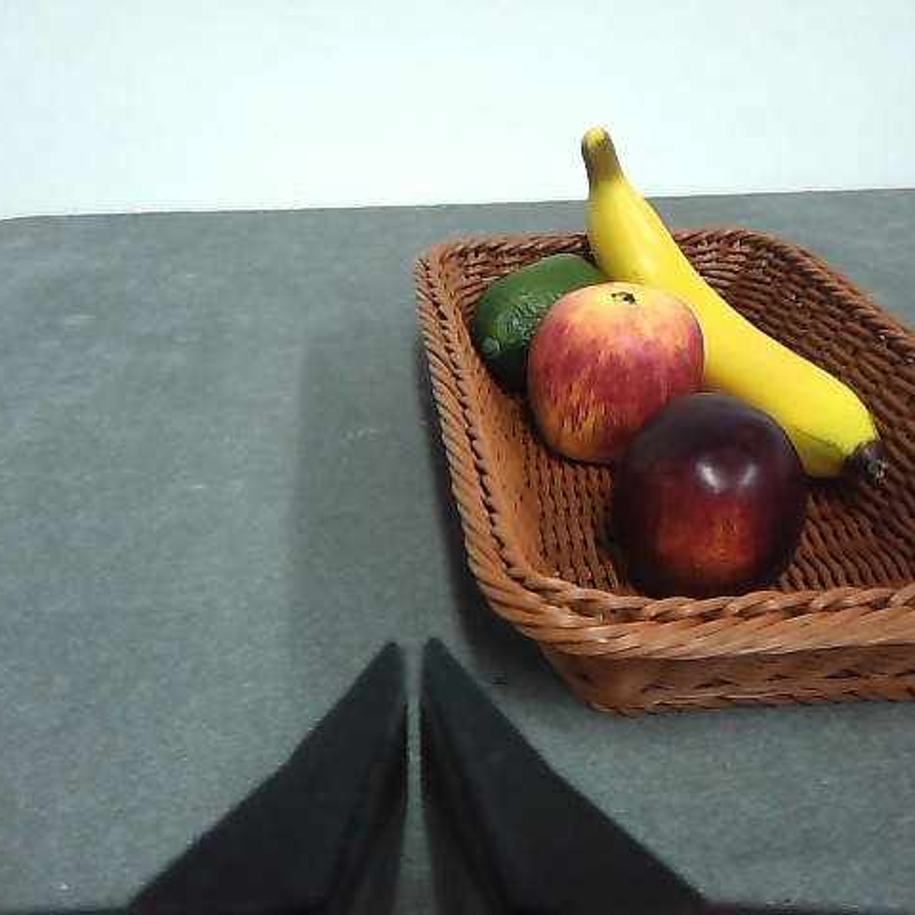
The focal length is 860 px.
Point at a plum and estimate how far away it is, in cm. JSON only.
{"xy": [708, 492], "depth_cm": 26.5}
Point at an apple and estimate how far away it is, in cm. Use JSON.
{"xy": [616, 370], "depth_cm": 32.4}
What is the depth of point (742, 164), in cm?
72.4
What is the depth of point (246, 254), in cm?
61.4
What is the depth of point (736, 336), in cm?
37.3
